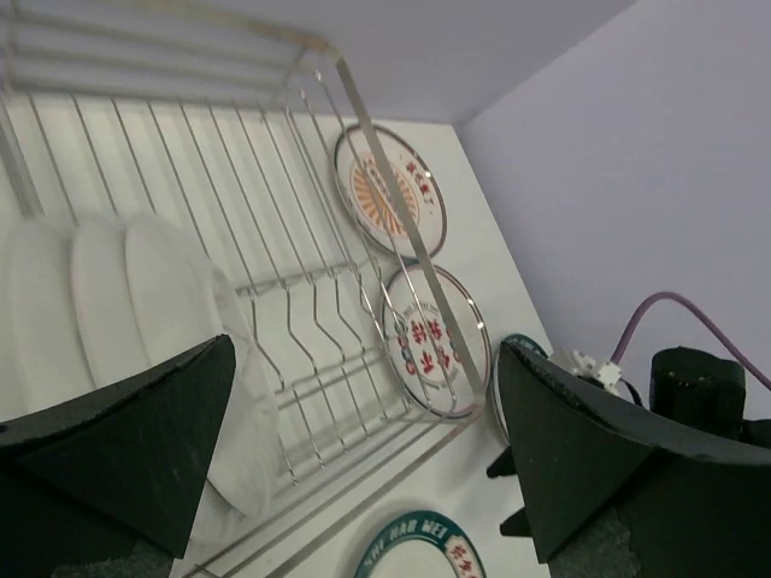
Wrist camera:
Right or left: which way to slide the gripper toward the rack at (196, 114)? Answer in JSON.
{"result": "left"}

Compute the depth of the rack in camera coordinates. [inches] A rough figure will do. Answer in JSON.
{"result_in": 18}

